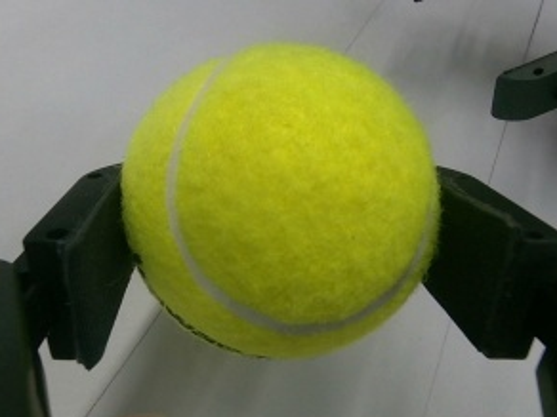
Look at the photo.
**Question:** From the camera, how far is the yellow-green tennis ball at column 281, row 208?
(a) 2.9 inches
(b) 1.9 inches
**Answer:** (a)

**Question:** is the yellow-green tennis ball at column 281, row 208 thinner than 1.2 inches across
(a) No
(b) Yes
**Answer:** (a)

